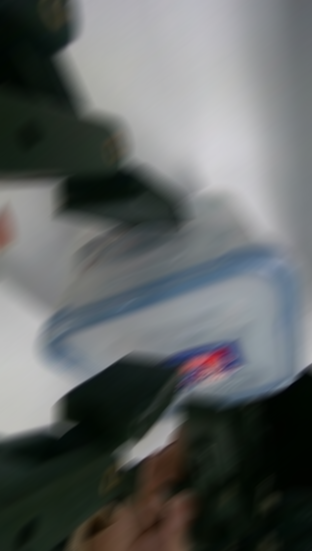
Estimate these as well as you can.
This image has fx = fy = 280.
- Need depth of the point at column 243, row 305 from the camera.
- 11.2 cm.
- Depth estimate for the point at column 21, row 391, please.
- 19.4 cm.
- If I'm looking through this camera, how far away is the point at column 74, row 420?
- 8.0 cm.
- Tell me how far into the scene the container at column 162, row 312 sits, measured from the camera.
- 10.9 cm.
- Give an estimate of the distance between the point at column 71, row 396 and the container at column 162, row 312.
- 4.4 cm.
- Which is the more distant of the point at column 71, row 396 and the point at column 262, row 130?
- The point at column 262, row 130.
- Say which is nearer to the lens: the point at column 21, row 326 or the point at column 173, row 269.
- The point at column 173, row 269.
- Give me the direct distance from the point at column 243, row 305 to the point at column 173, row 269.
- 3.7 cm.
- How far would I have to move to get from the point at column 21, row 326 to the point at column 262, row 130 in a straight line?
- 15.7 cm.
